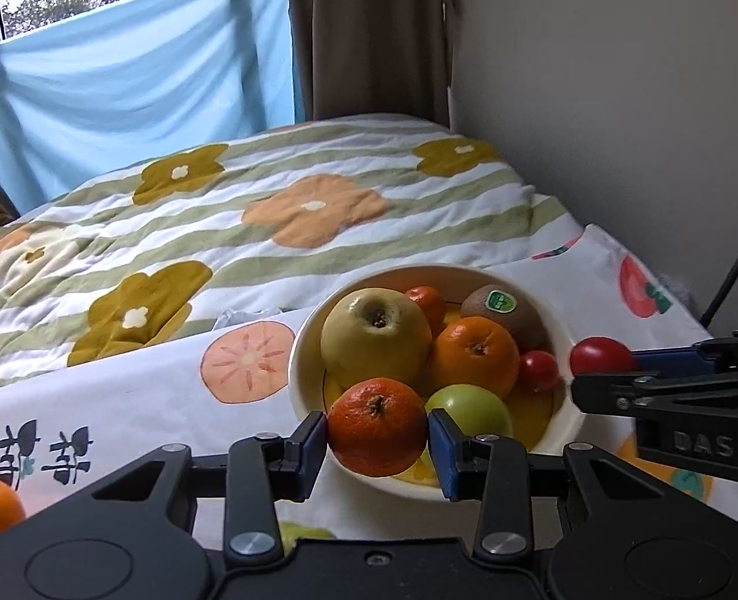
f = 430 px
How far apart are the surface at (398, 121) and the surface at (75, 64) in real space, point to point in cm? Number only.
117
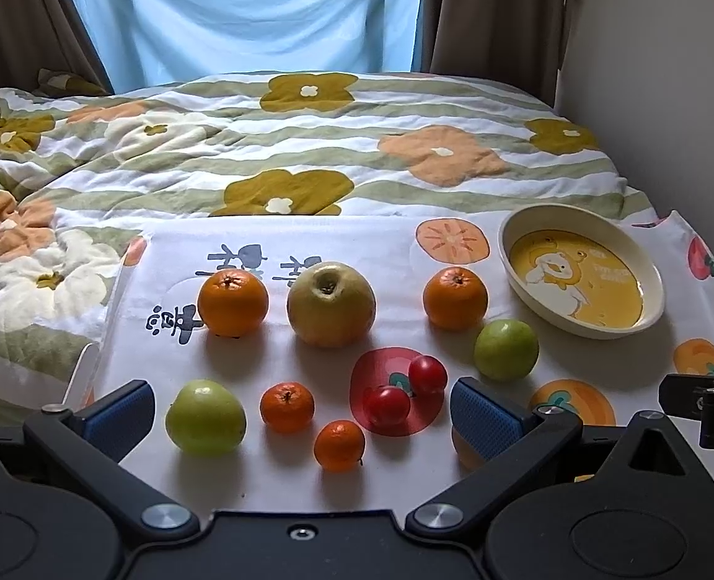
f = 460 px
How far apart are the surface at (166, 41) and the surface at (181, 284) in real space, point to point in cm? Number only.
146
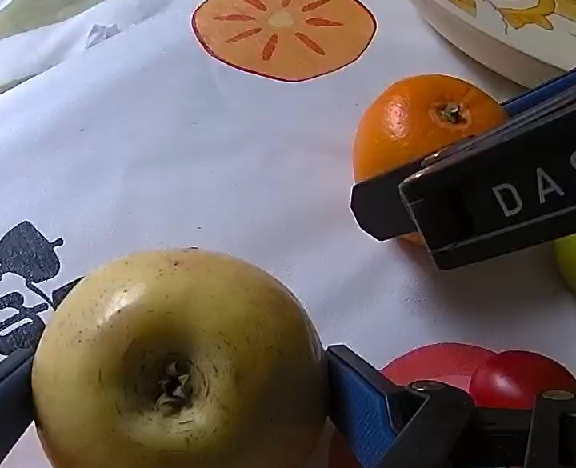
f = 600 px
How far apart are the surface at (190, 49) and the surface at (449, 222) in real space, point to point in cm? Number only.
18
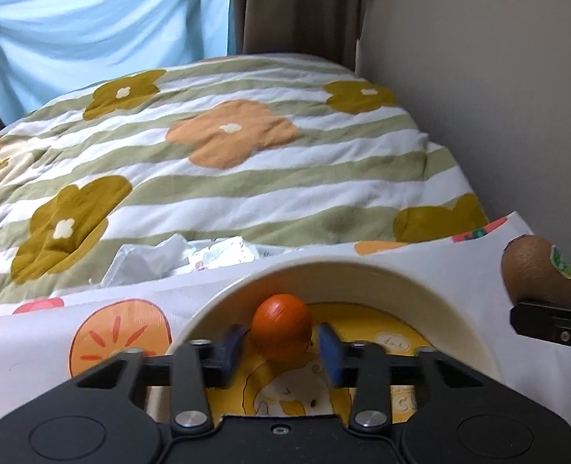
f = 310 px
How far apart are the surface at (273, 268) and the surface at (461, 93) in real space, point to point in cm? Number only.
86
